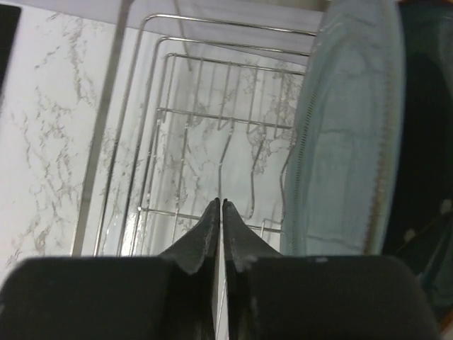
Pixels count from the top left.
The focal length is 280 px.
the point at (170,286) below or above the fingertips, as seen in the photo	below
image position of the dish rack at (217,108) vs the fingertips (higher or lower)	higher
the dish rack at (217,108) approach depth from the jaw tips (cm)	18.2
